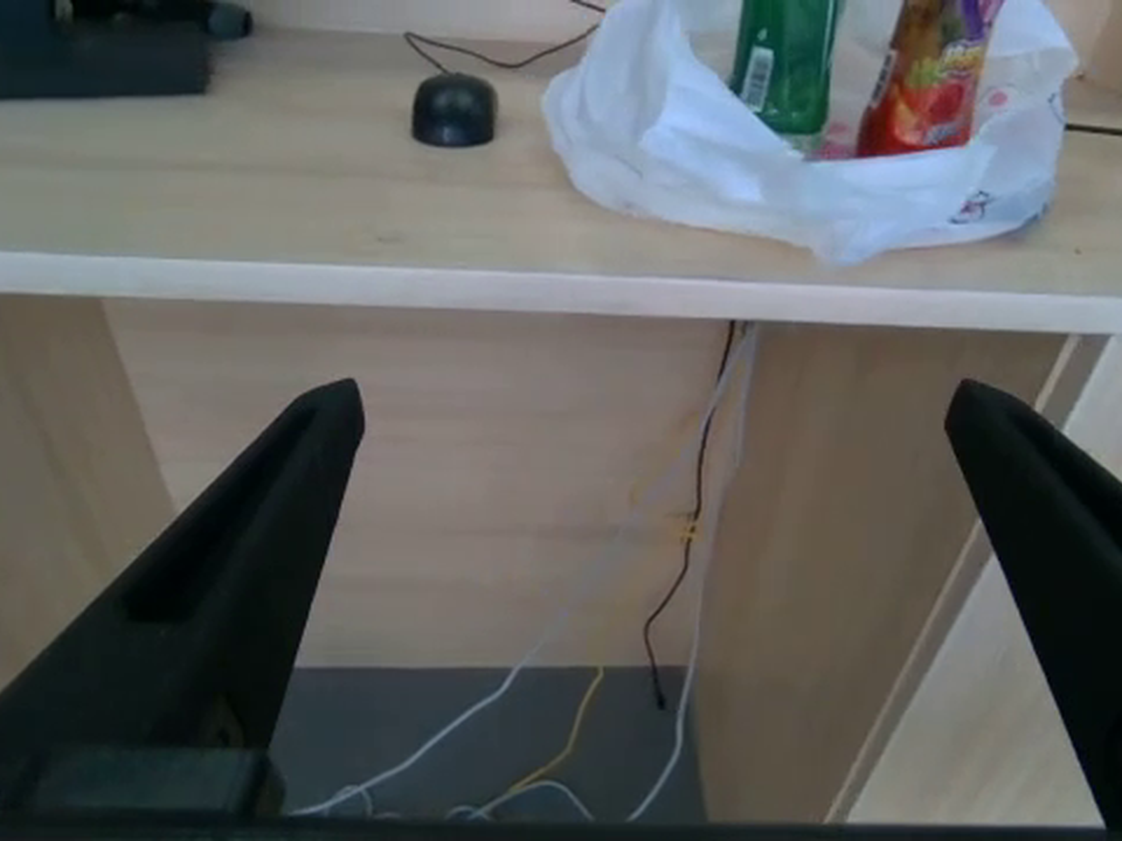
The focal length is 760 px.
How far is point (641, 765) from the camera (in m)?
1.150
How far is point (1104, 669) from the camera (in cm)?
9.1
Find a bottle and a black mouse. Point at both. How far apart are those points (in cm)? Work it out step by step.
Bottle: at (779, 94), depth ≈ 45.1 cm
Black mouse: at (456, 96), depth ≈ 45.7 cm
Difference in the image plane ≈ 19.4 cm
Depth difference = 45.7 − 45.1 = 0.6 cm
Distance = √(difference in the image plane² + depth difference²) = √(19.4² + 0.6²) = 19.4 cm
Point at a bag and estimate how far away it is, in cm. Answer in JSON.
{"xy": [669, 153], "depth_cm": 30.8}
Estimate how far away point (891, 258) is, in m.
0.363
